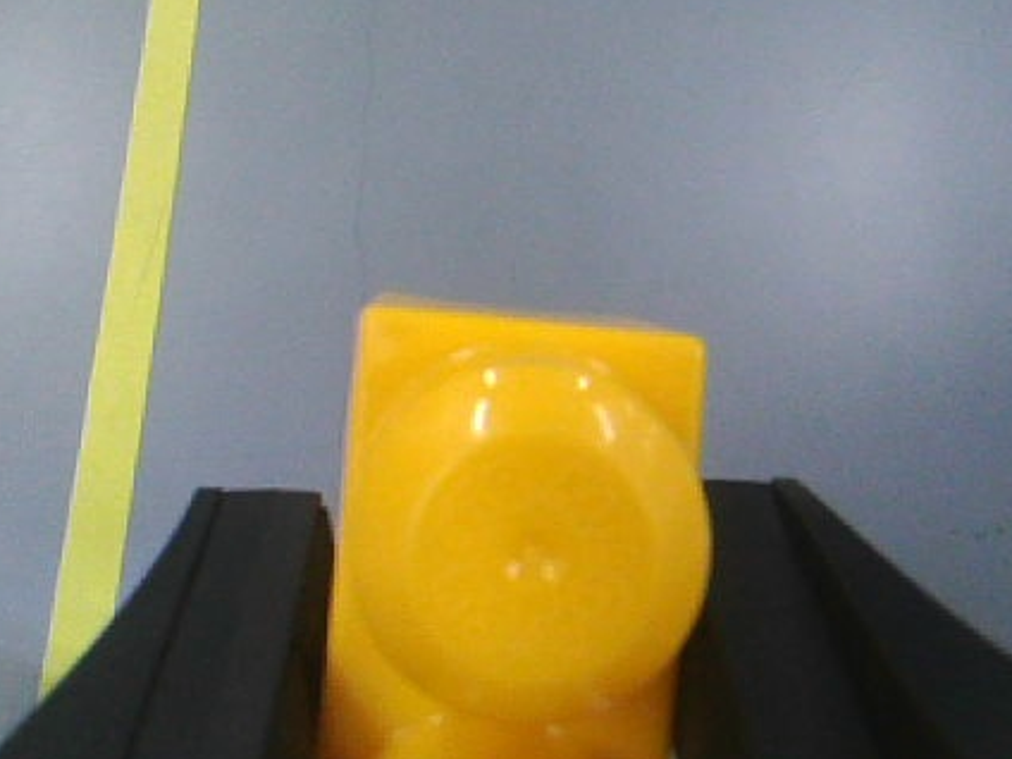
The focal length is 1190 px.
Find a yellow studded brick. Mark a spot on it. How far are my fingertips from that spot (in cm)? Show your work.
Where the fingertips would meet: at (497, 551), depth ~ 12.0 cm
Yellow studded brick: at (535, 380), depth ~ 10.6 cm
Forward = object depth - fingertip depth = 10.6 - 12.0 = -1.4 cm
Right of the fingertips ~ 0.3 cm
Down from the fingertips ~ -1.9 cm
Distance = sqrt(forward**2 + right**2 + down**2) = sqrt((-1.4)**2 + 0.3**2 + (-1.9)**2) = 2.4 cm
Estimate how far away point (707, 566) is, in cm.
11.4
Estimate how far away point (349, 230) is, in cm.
122.7
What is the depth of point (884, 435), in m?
1.233
